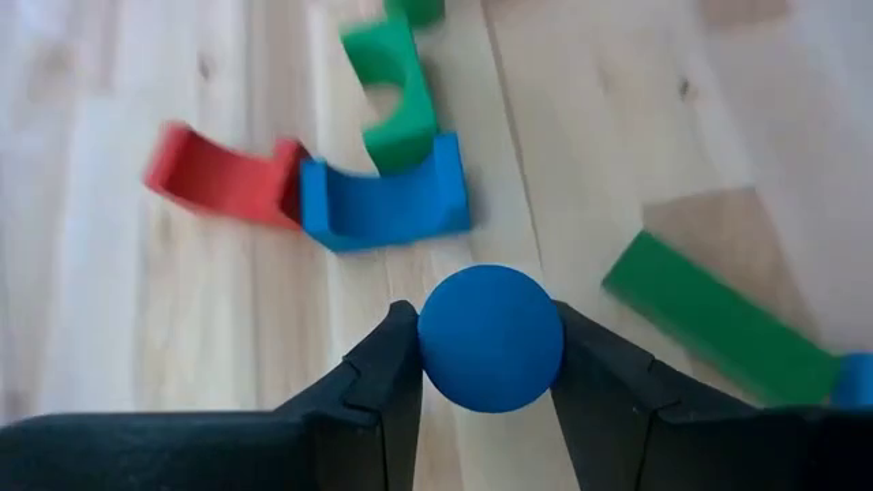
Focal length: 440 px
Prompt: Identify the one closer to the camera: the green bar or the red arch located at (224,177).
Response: green bar

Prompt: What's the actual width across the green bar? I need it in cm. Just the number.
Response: 2.5

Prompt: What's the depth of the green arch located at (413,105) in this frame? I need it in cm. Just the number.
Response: 17.0

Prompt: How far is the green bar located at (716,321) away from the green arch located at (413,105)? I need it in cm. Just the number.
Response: 13.3

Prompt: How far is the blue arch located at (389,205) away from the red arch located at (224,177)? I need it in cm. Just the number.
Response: 7.6

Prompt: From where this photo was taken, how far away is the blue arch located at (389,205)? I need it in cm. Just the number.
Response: 18.0

